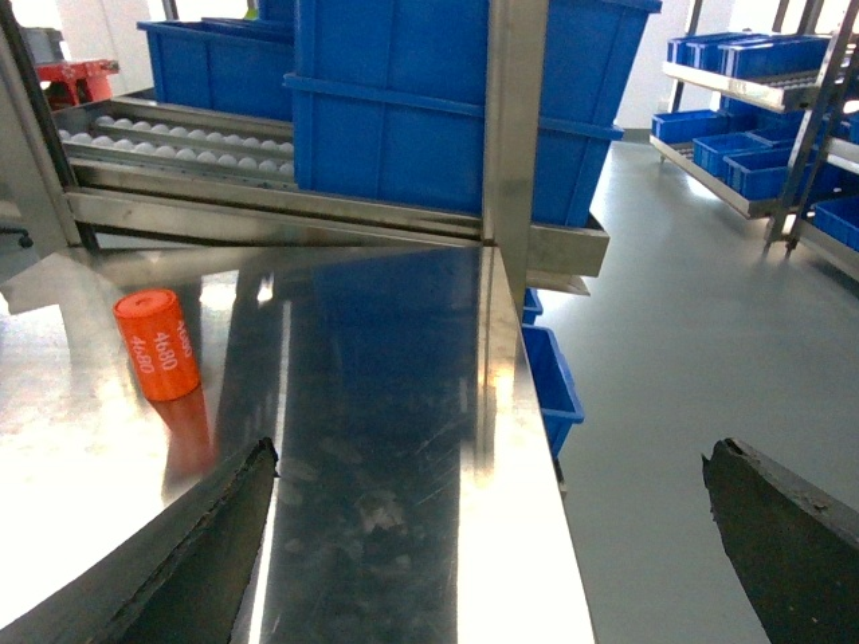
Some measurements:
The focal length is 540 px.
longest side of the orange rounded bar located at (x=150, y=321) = 9.1 centimetres.
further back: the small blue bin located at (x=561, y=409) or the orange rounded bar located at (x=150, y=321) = The small blue bin.
